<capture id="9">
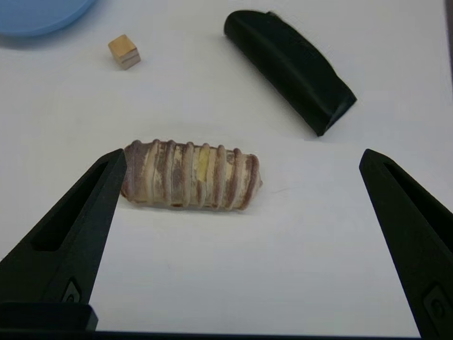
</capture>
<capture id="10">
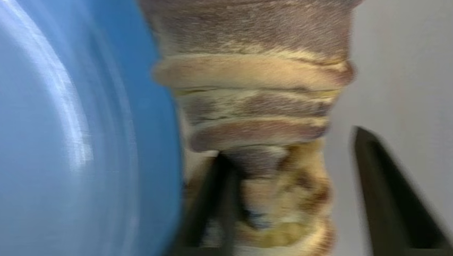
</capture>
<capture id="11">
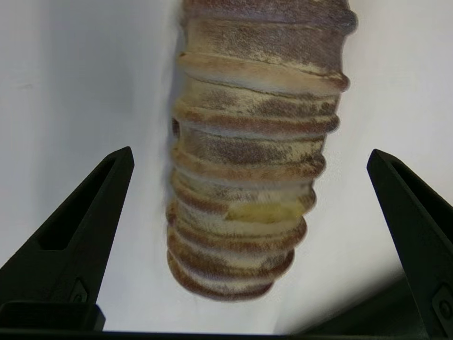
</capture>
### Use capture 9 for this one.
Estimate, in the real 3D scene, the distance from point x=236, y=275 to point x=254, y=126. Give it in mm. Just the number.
175

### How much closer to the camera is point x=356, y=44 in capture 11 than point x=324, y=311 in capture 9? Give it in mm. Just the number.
119

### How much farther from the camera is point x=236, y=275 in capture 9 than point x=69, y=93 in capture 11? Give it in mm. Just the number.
148

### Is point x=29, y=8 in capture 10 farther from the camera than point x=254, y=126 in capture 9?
No.

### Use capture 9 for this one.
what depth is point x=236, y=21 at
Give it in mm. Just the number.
377

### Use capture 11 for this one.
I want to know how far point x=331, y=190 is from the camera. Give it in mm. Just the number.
225

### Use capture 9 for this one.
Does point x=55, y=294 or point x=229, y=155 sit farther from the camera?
point x=229, y=155

